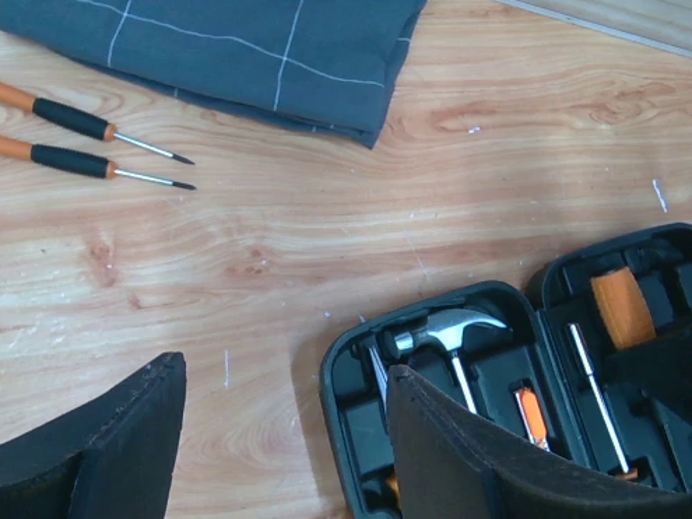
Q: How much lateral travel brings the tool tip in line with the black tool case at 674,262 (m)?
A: That's 0.268 metres to the right.
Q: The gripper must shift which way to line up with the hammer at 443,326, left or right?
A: Pretty sure it's right.
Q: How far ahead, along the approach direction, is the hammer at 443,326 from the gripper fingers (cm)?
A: It's 12.2 centimetres.
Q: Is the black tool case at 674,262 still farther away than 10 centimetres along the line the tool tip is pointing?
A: yes
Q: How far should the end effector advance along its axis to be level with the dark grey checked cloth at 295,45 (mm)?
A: Still 249 millimetres.
